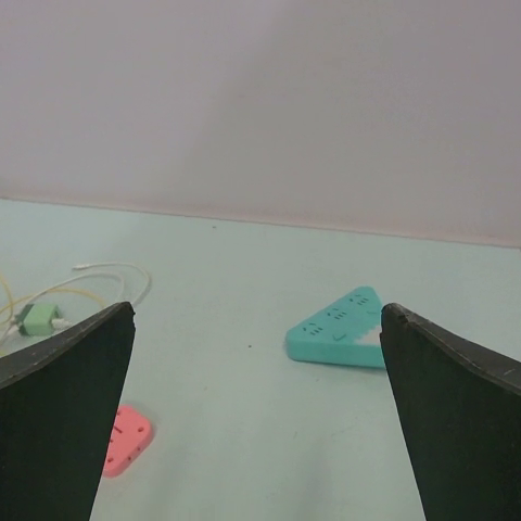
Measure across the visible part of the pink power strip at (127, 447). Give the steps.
Actual size ≈ 5.8 cm
Edge pixels: (122, 471), (137, 412)
Size in pixels = √((137 − 122)² + (471 − 412)²) = 61 px
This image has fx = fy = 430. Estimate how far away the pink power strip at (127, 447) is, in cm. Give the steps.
Depth = focal length × actual size ÷ size in pixels = 430 × 5.8 ÷ 61 = 40.9 cm
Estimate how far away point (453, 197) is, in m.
0.680
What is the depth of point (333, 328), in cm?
50.8
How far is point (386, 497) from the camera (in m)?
0.381
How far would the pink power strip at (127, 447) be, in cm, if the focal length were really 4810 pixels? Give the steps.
Depth = focal length × actual size ÷ size in pixels = 4810 × 5.8 ÷ 61 = 457.3 cm
